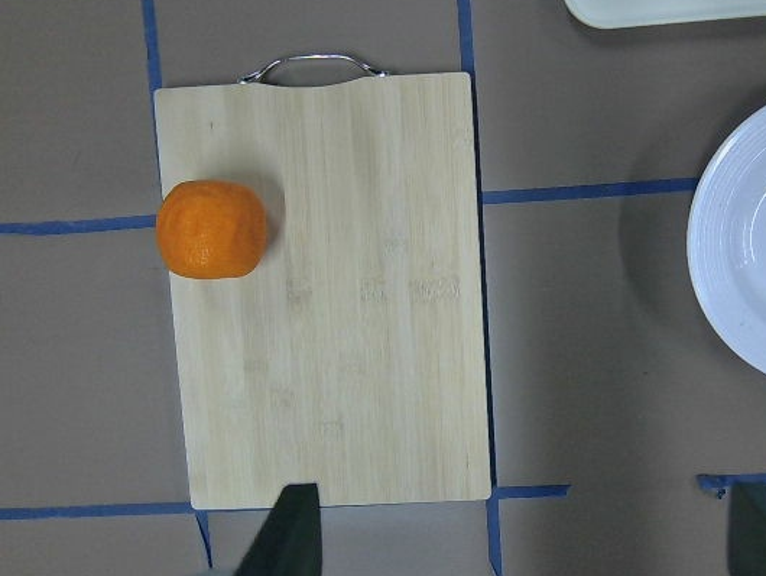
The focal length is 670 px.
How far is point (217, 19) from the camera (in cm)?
51.2
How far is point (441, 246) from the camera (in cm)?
51.4
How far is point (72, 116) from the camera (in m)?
0.523
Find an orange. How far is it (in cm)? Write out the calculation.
Location: (210, 227)
Edge pixels: (211, 180), (211, 278)
Size in the image = 278 - 180 = 98 px
True size: about 6.8 cm
Distance from the camera = focal length * true size / size in the image = 670 * 6.8 / 98 = 46.5 cm
